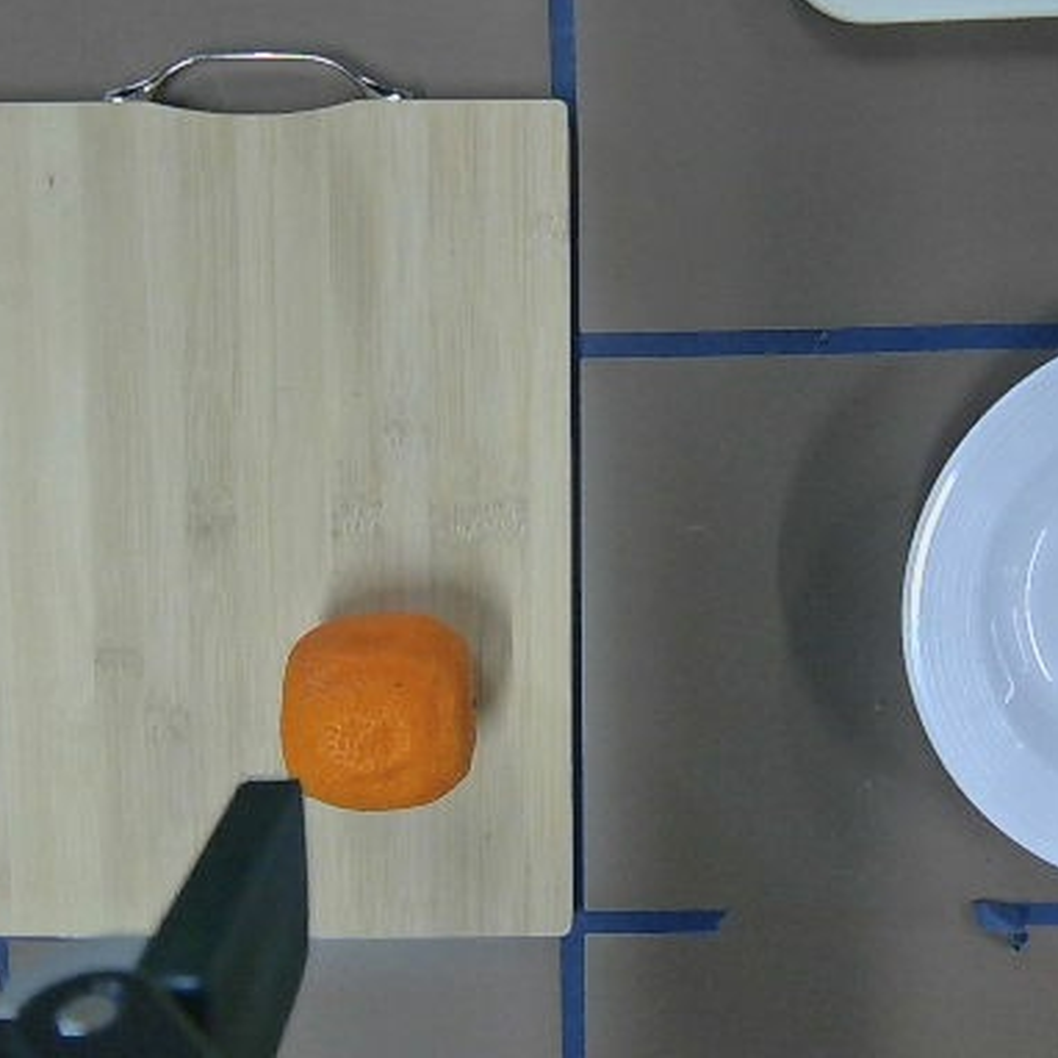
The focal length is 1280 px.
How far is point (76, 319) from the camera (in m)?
0.509
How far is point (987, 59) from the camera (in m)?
0.500
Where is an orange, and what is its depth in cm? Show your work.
Pixel: (380, 685)
Edge pixels: (378, 613), (378, 810)
Apparent size = 810 − 613 = 197 px
Real size ≈ 7.4 cm
Depth = focal length × real size ÷ apparent size = 1280 × 7.4 ÷ 197 = 48.1 cm
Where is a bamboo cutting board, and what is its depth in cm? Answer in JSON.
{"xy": [261, 378], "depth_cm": 51.0}
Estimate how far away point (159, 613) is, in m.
0.521
